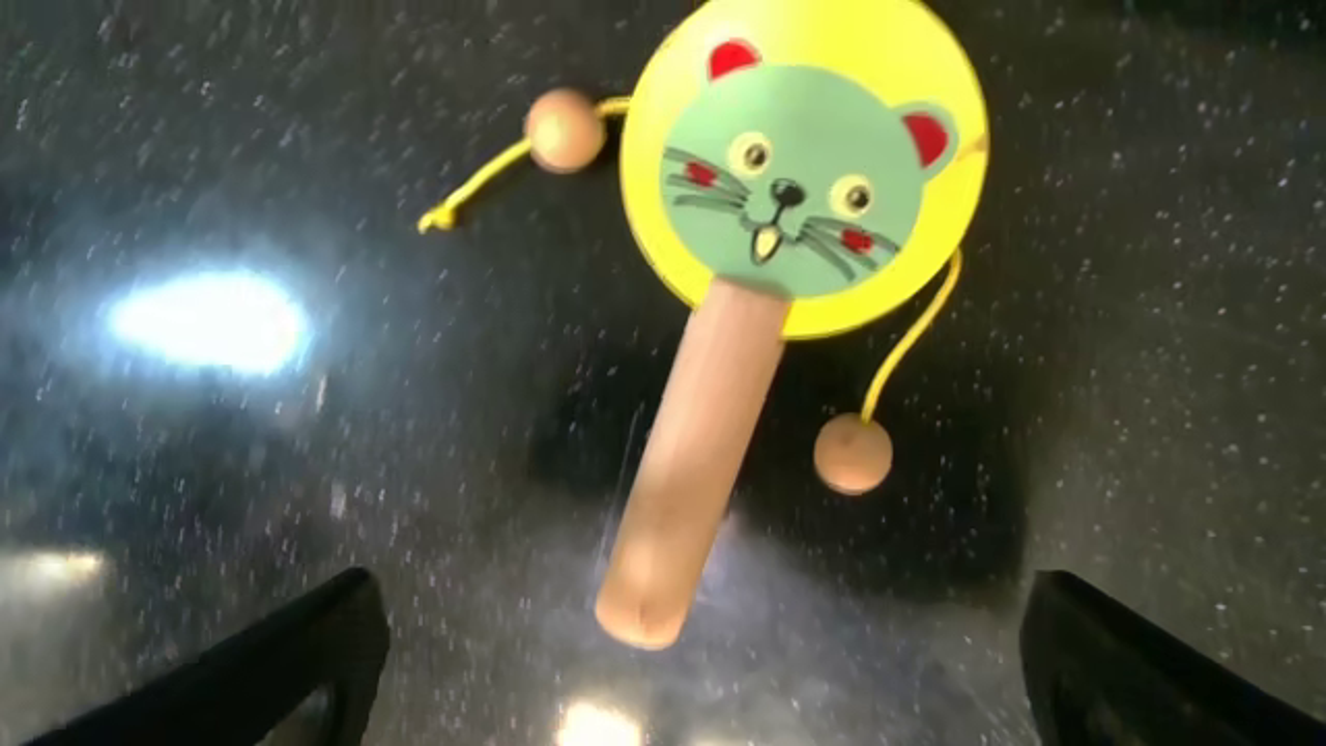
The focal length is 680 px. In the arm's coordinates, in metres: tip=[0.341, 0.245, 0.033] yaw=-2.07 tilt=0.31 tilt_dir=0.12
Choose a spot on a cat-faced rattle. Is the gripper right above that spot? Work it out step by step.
Cat-faced rattle: pixel (796, 179)
Spot straight below the gripper: (667, 570)
Error right in the picture ≈ 0.015 m
Error up in the picture ≈ 0.057 m
Picture right, in the arm's axes = (cos(yaw), sin(yaw)) = (cos(-2.07), sin(-2.07)) = (-0.479, -0.878)
Picture up, in the arm's axes = (-sin(yaw), cos(yaw)) = (0.878, -0.479)
Move = error right × picture right + error up × picture up = 0.015 × (-0.479, -0.878) + 0.057 × (0.878, -0.479) = (0.043, -0.040) m
New position = tip + move = (0.341, 0.245) + (0.043, -0.040) = (0.384, 0.205) m
Length of the move = √(0.043² + (-0.040)²) = 0.059 m
Lined up (within 0.02 m)? 0.059 ≥ 0.02, so no
